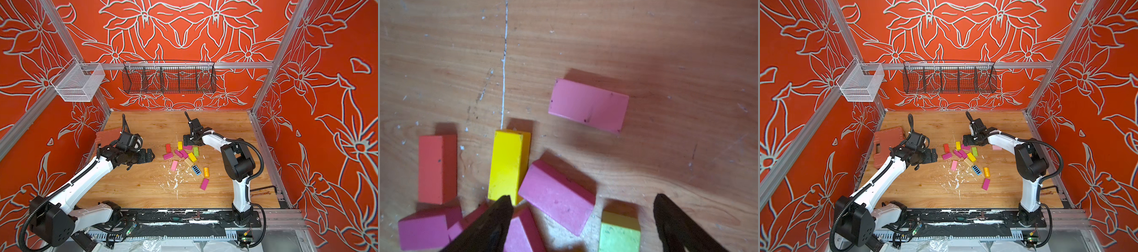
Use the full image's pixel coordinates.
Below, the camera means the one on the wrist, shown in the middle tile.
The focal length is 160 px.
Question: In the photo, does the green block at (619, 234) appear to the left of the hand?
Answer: No

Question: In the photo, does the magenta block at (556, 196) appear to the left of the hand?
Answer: Yes

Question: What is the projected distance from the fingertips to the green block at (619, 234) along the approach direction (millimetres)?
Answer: The green block at (619, 234): 6 millimetres.

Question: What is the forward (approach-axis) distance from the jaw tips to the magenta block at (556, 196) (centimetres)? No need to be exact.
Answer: Approximately 2 centimetres.

